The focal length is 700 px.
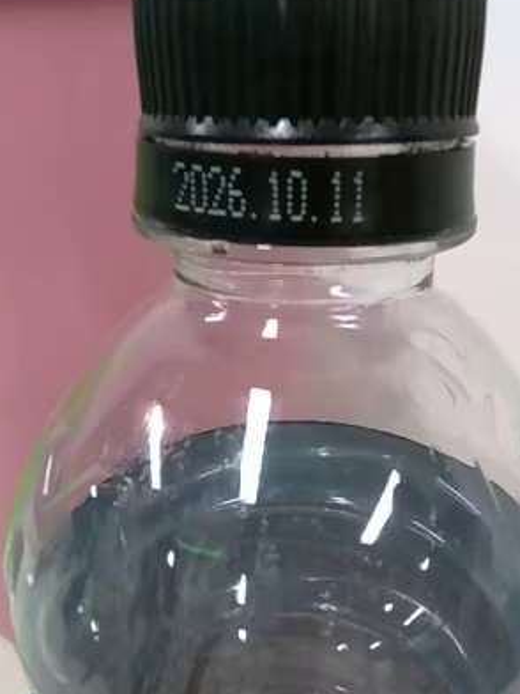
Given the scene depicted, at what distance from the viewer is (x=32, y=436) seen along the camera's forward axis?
0.212 m

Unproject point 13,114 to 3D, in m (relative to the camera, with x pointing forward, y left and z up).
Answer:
(0.171, 0.057, 0.053)

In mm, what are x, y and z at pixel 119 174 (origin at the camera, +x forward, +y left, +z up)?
(181, 35, 42)

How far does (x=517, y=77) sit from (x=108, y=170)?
0.186 metres

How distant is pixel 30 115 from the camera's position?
17.1 centimetres

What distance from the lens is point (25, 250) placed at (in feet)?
0.611

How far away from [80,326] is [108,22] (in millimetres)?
75

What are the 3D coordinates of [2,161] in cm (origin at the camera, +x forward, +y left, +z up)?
(17.6, 6.2, 4.4)

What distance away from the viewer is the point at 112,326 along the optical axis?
0.198 meters

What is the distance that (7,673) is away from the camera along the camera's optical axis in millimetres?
257

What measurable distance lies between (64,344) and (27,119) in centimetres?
5.9

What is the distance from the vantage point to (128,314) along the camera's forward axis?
0.650 feet

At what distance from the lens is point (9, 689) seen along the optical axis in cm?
25.0

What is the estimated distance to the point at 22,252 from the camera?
0.186 meters

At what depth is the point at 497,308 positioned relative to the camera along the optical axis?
12.58 inches
